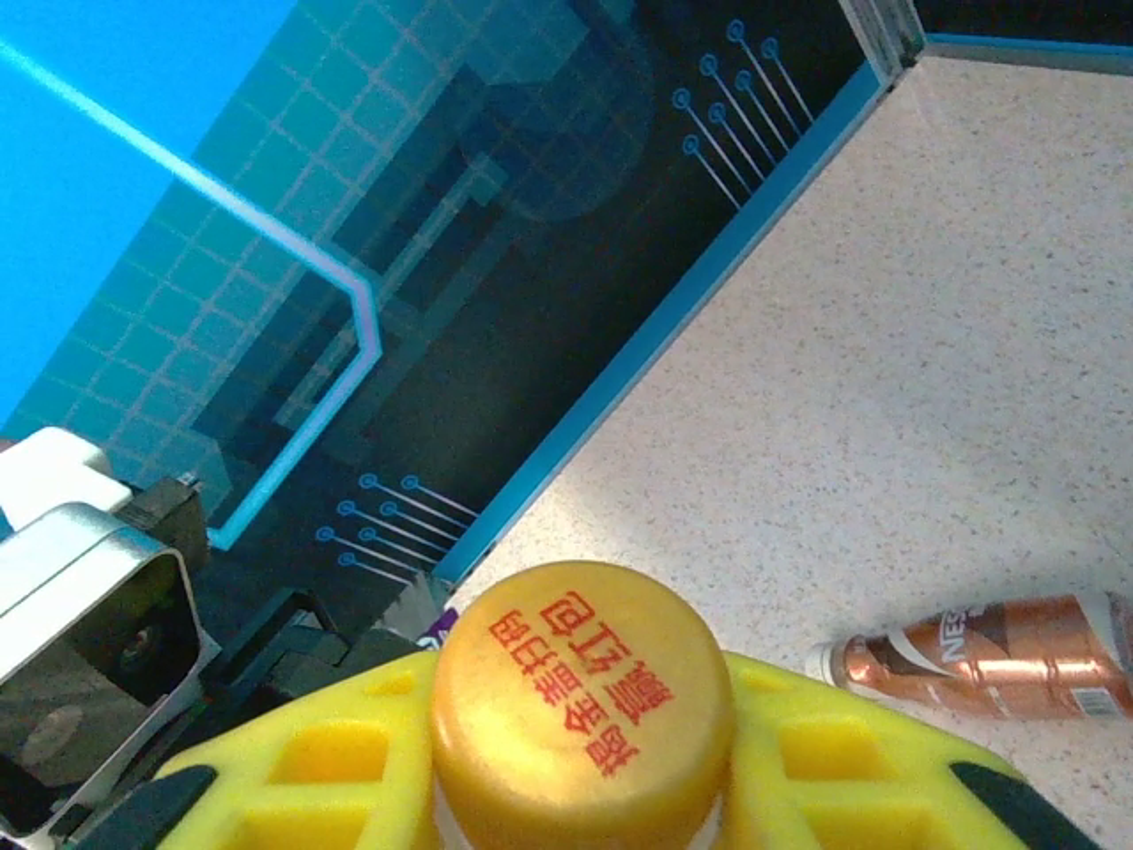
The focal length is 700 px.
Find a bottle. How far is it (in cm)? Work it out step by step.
Location: (1029, 659)
Edge pixels: (967, 608), (970, 712)
Size in the image = √((970 - 967)² + (712 - 608)²) = 104 px
Actual size ≈ 5.1 cm
Depth = focal length × actual size / size in the image = 700 × 5.1 / 104 = 34.3 cm
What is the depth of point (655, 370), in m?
0.669
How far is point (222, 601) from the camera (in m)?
0.686
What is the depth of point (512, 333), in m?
0.670
